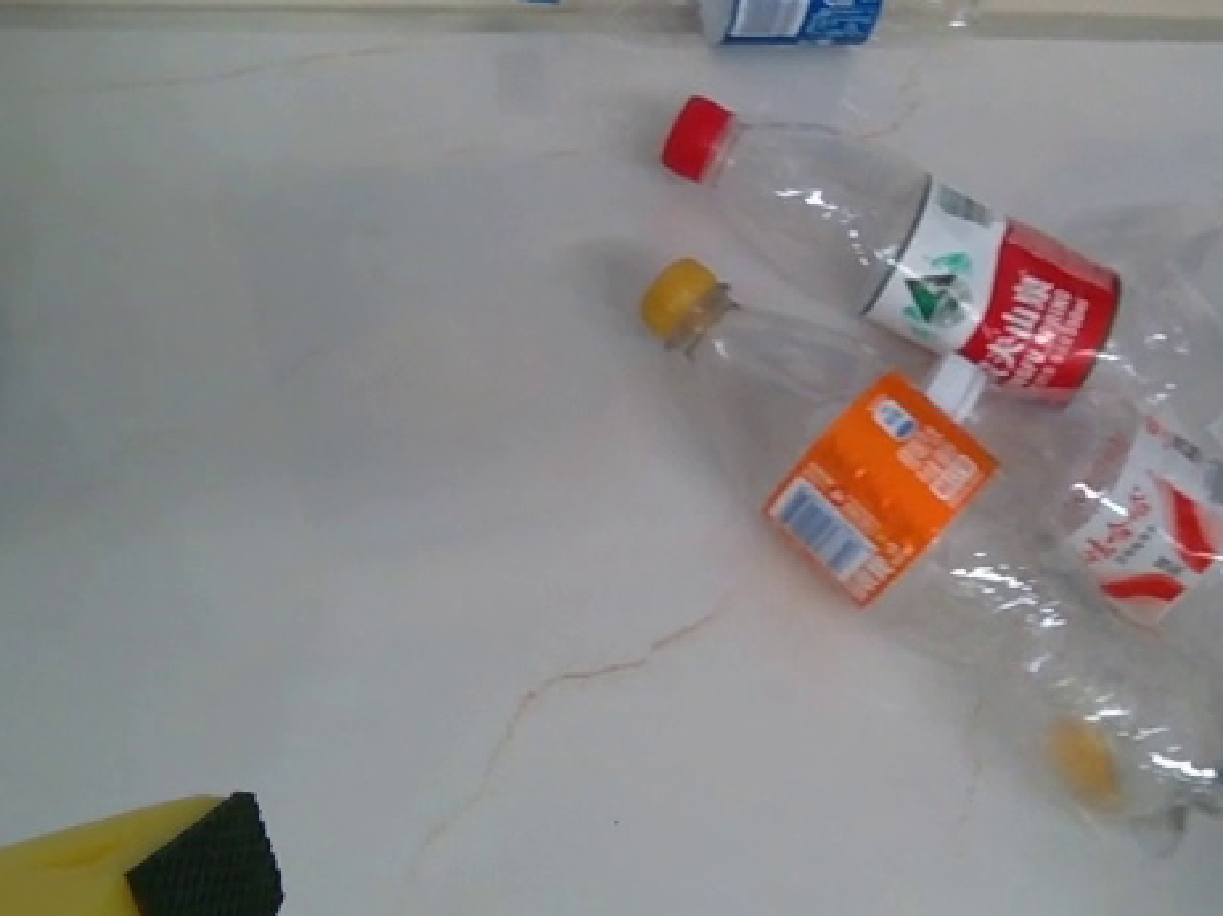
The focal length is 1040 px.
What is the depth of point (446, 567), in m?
0.348
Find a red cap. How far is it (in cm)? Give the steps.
Position in the image: (700, 128)
Opposite edges: (677, 173), (714, 103)
Size in pixels = √((714 - 677)² + (173 - 103)²) = 79 px
True size ≈ 3.1 cm
Distance = focal length × true size / size in pixels = 1040 × 3.1 / 79 = 40.8 cm
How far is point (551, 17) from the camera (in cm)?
47.2
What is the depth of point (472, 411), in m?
0.376
